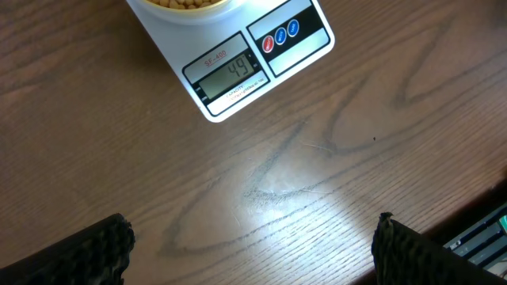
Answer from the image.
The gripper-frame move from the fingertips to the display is 2 cm to the left, 2 cm up and 18 cm forward.
